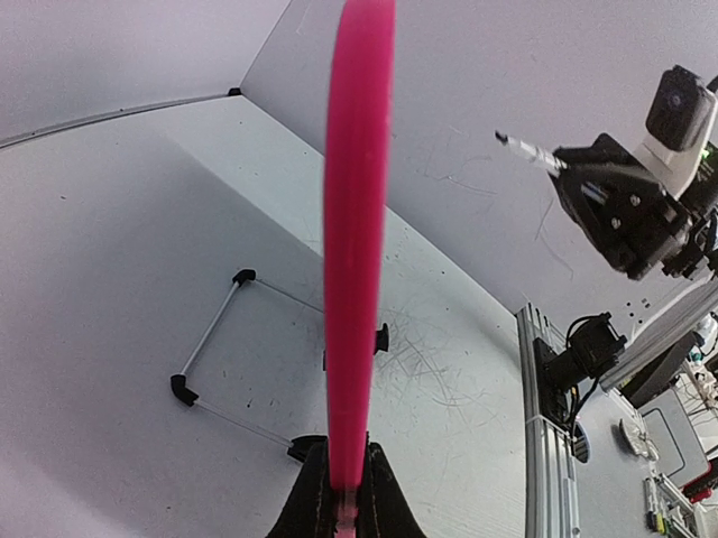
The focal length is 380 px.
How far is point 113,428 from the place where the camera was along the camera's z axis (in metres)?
0.205

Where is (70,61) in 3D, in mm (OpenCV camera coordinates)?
(-325, -234, 320)

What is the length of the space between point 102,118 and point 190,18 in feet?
0.625

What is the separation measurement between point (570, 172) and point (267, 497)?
29.5 centimetres

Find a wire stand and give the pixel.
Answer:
(211, 324)

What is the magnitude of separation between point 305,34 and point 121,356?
0.647 m

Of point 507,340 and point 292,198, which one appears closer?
point 292,198

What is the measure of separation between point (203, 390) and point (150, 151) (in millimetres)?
312

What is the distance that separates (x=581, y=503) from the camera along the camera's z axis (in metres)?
0.399

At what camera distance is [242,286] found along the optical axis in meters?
0.366

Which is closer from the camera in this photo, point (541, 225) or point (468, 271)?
point (541, 225)

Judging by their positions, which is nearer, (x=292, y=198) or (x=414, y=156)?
(x=292, y=198)

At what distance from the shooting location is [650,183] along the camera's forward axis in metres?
0.192

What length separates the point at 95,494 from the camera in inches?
6.60

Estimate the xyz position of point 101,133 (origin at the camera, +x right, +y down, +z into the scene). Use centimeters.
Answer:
(-30.6, -15.8, 38.6)

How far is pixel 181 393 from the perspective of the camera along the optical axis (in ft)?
0.828

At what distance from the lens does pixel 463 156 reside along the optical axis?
63.7 cm

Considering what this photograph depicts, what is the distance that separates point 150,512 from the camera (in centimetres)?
18.1
